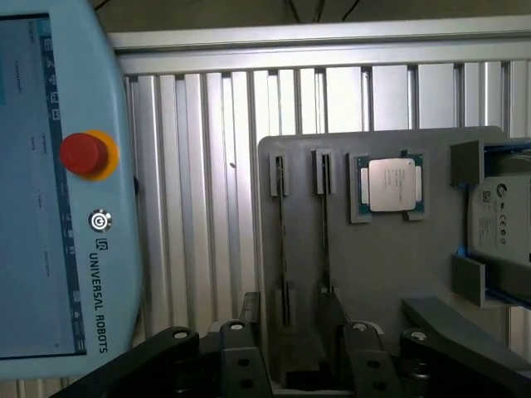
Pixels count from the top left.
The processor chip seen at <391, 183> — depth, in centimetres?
26.2

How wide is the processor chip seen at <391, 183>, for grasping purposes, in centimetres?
4.0

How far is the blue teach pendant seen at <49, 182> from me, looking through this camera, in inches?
9.8

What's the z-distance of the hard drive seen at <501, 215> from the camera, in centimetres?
23.1

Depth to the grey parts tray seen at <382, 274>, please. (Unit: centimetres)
27.9

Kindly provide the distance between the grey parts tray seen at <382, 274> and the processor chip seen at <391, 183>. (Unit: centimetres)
7.9

